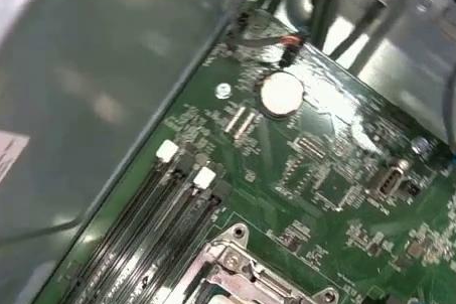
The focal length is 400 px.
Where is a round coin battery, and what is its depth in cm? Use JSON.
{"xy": [280, 95], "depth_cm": 19.2}
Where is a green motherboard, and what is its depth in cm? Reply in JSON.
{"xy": [352, 215], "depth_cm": 20.2}
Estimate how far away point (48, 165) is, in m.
0.117
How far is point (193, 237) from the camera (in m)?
0.199
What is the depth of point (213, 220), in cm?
20.0
